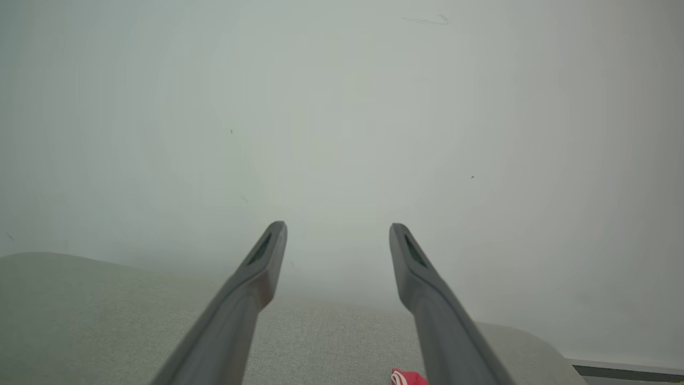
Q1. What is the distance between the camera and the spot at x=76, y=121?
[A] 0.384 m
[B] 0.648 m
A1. B

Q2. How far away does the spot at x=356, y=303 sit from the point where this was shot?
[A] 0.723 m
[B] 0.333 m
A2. A

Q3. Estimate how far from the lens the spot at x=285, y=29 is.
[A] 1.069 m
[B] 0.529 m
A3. B

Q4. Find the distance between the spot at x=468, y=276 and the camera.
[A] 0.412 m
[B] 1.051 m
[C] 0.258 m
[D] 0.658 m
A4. D

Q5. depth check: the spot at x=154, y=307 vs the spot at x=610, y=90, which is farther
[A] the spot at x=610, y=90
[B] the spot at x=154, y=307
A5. A

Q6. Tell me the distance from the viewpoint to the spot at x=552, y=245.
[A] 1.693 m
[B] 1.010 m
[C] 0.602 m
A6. C

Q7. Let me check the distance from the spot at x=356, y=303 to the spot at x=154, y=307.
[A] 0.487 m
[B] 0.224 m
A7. A

